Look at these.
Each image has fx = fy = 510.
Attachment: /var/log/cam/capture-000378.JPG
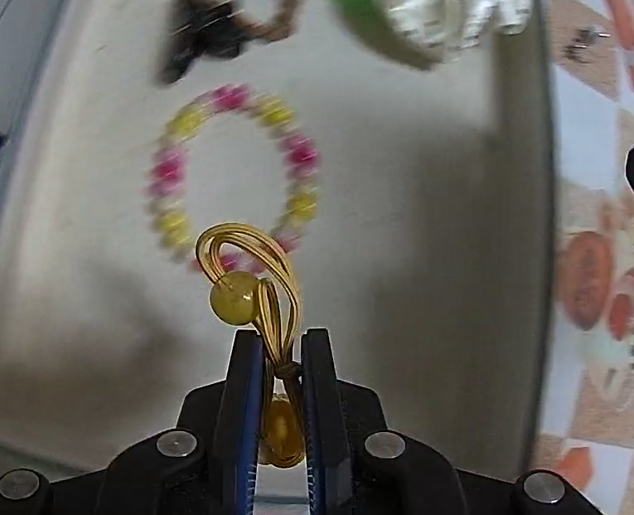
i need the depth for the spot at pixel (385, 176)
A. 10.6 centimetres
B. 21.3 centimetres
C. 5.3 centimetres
B.
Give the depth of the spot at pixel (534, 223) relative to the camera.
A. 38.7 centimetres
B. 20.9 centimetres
B.
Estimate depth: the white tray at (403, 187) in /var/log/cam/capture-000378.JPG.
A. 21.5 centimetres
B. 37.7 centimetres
A.
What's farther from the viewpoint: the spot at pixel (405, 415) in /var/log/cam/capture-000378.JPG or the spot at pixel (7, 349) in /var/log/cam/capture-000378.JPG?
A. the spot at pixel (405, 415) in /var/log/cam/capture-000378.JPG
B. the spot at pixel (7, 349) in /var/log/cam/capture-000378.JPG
A.
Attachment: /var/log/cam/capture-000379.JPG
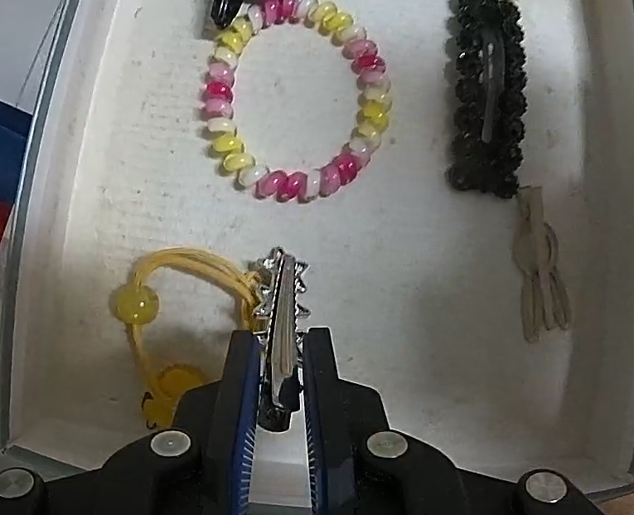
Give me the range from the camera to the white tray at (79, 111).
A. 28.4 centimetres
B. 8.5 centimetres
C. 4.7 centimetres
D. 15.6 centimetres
D.
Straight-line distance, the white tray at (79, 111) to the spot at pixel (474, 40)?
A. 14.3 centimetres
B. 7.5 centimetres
A.
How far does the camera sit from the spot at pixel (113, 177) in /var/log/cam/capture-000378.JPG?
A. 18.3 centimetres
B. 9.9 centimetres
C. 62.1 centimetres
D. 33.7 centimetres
A.
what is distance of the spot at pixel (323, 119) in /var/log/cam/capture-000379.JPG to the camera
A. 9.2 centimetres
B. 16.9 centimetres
B.
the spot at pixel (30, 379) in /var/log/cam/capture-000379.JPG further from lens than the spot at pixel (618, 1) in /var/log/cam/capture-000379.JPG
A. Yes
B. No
B.
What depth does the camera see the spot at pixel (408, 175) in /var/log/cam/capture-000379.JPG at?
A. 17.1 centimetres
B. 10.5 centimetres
A.
